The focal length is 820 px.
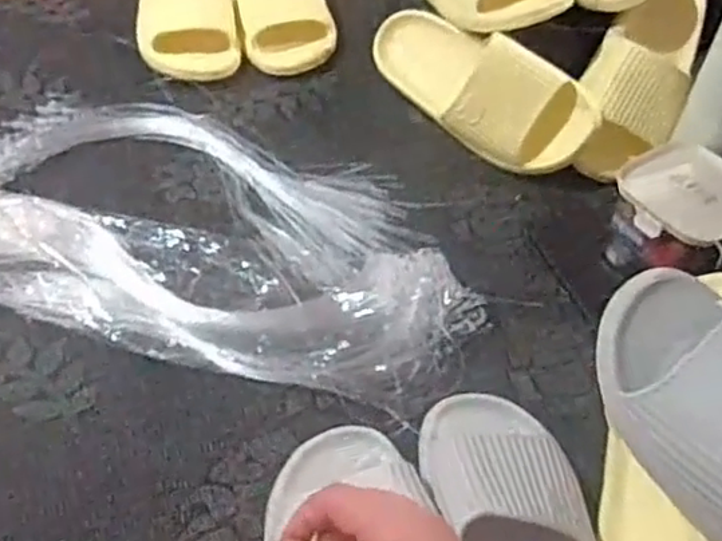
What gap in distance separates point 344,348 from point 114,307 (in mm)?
186

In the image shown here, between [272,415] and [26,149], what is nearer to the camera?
[272,415]

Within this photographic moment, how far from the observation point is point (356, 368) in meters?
0.634

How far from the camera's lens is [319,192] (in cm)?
76.4

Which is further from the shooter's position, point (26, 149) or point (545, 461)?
point (26, 149)

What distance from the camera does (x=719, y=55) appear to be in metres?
0.720

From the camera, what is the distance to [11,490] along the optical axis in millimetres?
572

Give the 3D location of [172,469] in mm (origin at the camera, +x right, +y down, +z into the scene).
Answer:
(-133, 141, 586)

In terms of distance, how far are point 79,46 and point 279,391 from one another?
478 millimetres

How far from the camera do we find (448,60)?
2.731ft

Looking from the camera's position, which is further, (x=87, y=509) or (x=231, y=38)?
(x=231, y=38)

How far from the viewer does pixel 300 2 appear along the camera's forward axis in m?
0.920

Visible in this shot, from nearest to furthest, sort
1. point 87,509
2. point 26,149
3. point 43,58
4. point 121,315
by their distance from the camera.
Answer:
point 87,509
point 121,315
point 26,149
point 43,58

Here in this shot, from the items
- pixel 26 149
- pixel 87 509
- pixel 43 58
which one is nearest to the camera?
pixel 87 509

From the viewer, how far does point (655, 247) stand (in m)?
0.703

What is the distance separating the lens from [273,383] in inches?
24.73

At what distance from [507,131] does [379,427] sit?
330 millimetres

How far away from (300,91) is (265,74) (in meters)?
0.044

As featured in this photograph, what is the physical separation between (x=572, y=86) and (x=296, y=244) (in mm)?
299

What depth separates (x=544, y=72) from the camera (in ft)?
2.484

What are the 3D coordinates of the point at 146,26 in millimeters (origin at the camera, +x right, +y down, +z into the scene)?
(-228, -262, 880)

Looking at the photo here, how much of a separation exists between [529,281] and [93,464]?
1.277 ft

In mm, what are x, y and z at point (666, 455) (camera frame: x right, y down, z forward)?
(183, 111, 485)
